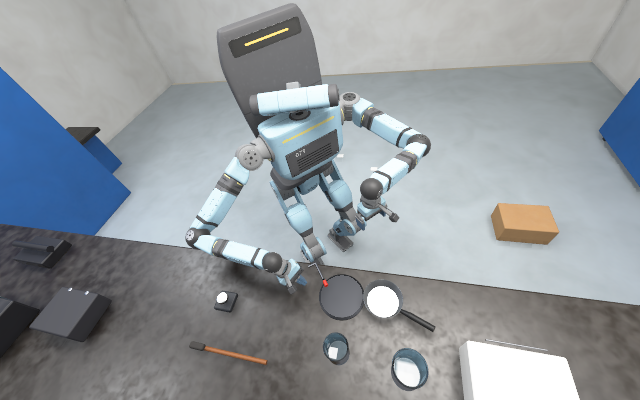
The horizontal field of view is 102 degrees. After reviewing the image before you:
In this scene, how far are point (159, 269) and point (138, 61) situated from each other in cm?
478.6

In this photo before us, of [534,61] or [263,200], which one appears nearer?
[263,200]

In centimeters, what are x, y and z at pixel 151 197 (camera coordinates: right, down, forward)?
(-198.3, -2.9, 308.2)

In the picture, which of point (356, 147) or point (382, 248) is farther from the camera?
point (356, 147)

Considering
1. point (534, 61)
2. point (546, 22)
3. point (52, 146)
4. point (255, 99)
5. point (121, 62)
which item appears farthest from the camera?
point (121, 62)

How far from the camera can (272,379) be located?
0.917 meters

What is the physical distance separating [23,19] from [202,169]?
8.727ft

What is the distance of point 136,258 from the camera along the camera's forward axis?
53.09 inches

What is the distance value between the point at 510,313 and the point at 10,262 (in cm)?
246.8

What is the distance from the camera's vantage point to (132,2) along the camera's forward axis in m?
4.179

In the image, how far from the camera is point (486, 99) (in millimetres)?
3326

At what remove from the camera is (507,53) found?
3.670 m

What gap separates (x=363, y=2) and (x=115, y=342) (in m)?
4.350

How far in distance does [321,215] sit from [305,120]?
58.00 inches

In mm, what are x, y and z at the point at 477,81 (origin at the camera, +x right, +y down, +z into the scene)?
(2177, -1638, 3620)

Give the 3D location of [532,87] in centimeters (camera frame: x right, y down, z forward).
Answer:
(271.2, -143.6, 334.3)

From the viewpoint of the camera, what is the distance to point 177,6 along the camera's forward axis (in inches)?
160.89

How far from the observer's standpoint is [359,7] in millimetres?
3613

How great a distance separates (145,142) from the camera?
3.908m

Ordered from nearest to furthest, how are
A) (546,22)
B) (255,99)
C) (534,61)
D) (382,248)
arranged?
1. (255,99)
2. (382,248)
3. (546,22)
4. (534,61)

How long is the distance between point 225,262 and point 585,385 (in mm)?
1358

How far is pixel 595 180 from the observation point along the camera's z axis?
2.324m

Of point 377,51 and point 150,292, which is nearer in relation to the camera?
point 150,292
